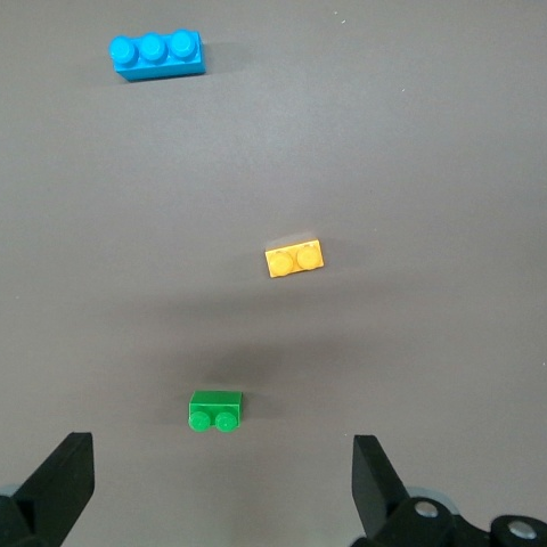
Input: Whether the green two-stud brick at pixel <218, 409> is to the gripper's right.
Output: nope
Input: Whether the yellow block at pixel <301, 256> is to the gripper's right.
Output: yep
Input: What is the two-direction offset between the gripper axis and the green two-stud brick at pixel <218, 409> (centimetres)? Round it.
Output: Go 3 cm left and 13 cm down.
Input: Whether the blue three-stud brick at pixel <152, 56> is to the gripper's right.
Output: nope
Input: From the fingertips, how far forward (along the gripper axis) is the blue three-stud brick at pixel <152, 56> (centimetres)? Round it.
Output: Estimated 32 cm.
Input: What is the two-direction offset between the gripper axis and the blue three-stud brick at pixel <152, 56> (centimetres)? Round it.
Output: Shift 10 cm left and 27 cm up.
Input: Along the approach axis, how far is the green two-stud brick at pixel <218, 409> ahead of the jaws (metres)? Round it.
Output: It's 0.36 m.
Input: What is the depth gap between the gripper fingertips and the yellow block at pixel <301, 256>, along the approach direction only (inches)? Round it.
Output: Something like 13 in.
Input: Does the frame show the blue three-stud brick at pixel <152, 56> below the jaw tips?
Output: Nope.
